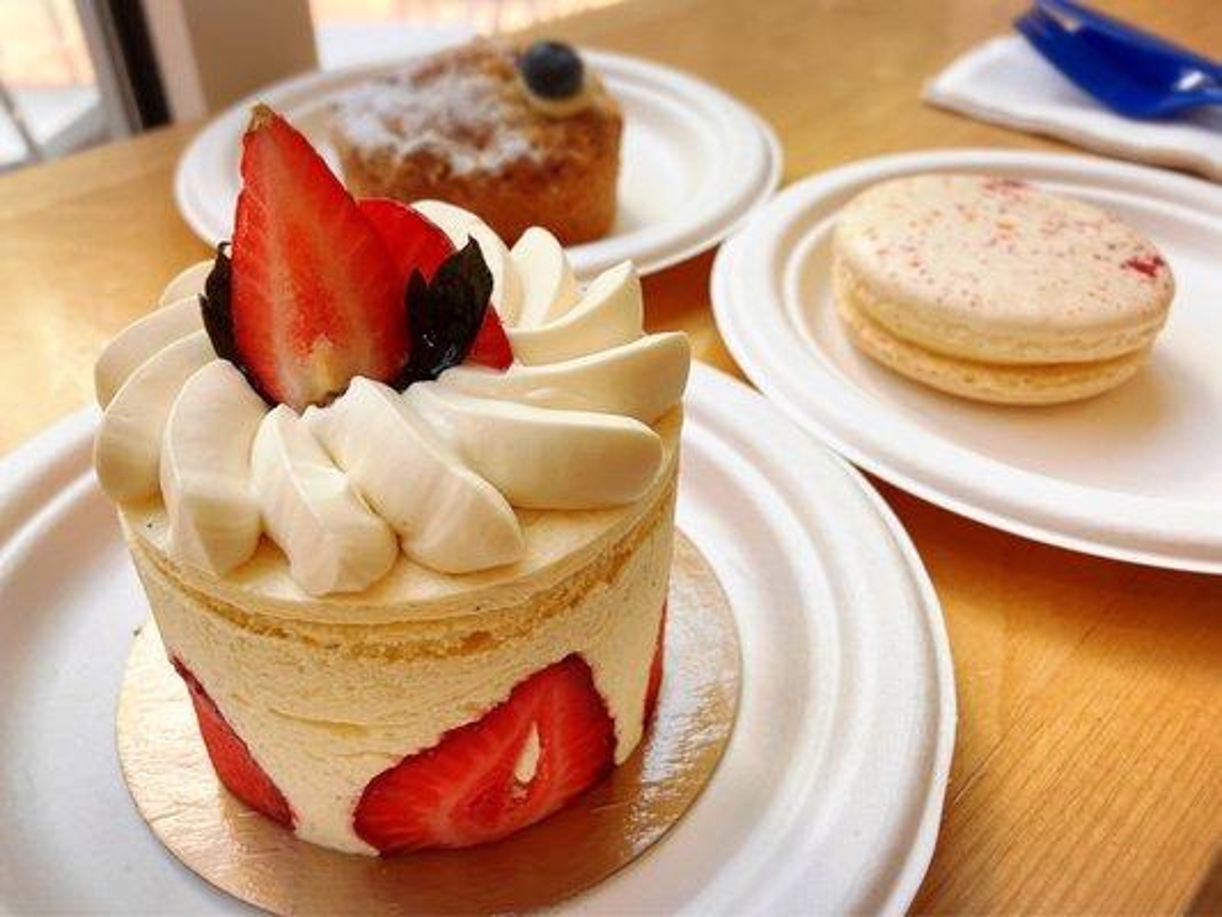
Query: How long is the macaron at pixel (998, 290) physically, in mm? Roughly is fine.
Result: about 66 mm
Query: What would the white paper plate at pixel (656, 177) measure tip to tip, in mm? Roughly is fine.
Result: about 149 mm
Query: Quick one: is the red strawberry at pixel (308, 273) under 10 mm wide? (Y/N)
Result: N
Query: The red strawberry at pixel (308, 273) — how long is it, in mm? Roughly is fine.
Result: about 40 mm
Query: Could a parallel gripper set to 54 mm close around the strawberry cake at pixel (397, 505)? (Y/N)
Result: N
